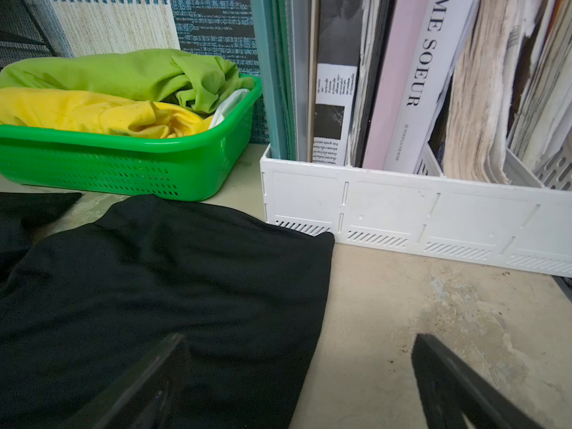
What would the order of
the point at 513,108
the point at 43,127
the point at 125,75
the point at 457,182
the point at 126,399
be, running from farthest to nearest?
1. the point at 125,75
2. the point at 43,127
3. the point at 513,108
4. the point at 457,182
5. the point at 126,399

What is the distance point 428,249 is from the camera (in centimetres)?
24.6

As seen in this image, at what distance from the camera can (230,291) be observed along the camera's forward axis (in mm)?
224

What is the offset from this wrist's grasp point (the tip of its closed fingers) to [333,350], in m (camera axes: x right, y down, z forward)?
(0.031, 0.051, 0.096)

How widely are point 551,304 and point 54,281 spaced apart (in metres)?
0.466

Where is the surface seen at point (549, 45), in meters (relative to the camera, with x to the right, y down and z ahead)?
(0.227, -0.136, 0.191)

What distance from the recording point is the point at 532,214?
7.77 inches

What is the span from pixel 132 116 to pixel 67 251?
142mm

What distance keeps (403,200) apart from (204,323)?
20.2 centimetres

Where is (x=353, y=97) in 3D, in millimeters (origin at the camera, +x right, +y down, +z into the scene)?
(68, -110, 238)

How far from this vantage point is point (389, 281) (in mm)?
233

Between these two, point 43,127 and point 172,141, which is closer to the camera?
point 172,141

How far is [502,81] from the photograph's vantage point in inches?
7.56

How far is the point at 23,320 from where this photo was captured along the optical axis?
0.210 metres

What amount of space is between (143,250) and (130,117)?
12.6 centimetres

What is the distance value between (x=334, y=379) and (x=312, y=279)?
80 mm

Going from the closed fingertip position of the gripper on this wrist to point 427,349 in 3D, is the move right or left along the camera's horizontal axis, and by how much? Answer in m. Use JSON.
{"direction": "right", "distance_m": 0.045}

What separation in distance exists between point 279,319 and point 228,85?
11.95 inches

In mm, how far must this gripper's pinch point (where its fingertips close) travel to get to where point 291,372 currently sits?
99

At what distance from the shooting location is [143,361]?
79 mm

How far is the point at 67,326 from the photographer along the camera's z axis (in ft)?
0.680

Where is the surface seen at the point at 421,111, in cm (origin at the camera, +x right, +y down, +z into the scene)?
(13.5, -9.5, 22.9)

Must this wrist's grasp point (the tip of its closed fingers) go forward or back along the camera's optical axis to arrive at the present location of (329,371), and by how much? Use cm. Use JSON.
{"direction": "forward", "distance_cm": 8.5}

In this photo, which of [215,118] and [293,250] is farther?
[215,118]

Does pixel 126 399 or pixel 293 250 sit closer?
pixel 126 399

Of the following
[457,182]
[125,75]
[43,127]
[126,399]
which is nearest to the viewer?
[126,399]

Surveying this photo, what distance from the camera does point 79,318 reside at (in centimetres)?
21.1
